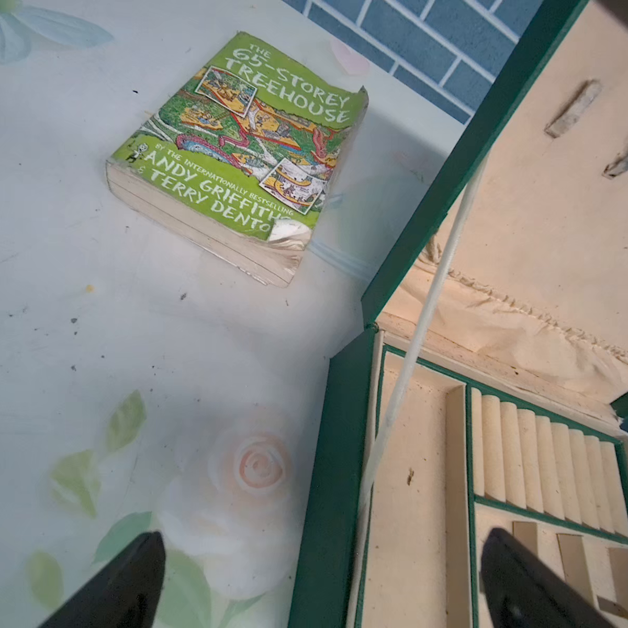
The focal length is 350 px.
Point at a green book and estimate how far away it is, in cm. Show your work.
Position in the image: (226, 166)
Endpoints: (157, 111), (329, 193)
Span in pixels = √((329 - 157)² + (193 - 111)²) = 191 px
Real span ≈ 12.8 cm
Depth = focal length × real span / span in pixels = 350 × 12.8 / 191 = 23.5 cm
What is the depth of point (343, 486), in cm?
18.1
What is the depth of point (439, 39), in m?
0.415
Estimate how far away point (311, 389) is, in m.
0.241
